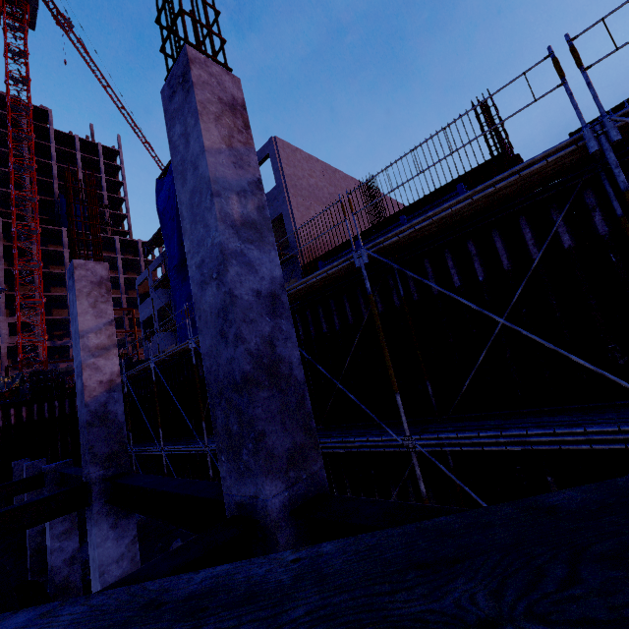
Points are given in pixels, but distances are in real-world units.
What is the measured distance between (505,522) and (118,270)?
69507 mm

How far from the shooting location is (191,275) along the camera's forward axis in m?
2.92

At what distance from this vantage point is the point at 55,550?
8.32m

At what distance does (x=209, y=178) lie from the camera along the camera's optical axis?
2676mm

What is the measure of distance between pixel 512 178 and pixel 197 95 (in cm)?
458

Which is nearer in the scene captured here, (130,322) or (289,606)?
(289,606)

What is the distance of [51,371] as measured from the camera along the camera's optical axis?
2072 centimetres

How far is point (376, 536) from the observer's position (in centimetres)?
166

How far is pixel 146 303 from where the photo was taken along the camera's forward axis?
1261 inches

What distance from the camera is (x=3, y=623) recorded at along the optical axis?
1645 millimetres

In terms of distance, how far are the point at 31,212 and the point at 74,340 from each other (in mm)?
73877

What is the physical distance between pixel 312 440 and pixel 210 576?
3.82ft

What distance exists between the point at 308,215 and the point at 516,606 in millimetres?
19003

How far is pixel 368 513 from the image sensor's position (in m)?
1.98

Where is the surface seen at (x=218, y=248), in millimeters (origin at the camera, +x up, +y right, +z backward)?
(547, -790, -2594)

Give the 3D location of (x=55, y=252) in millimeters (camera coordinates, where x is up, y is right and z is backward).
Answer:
(10635, -44131, -53594)

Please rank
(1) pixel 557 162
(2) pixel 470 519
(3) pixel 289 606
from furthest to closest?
(1) pixel 557 162 → (2) pixel 470 519 → (3) pixel 289 606

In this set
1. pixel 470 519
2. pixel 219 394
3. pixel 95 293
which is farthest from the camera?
pixel 95 293

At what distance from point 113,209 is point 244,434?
281 ft

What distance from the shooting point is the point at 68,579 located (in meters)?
8.34

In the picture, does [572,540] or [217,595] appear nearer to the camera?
[572,540]

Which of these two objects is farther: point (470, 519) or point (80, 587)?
point (80, 587)

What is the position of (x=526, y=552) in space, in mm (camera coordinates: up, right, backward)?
(-970, 862, -1280)
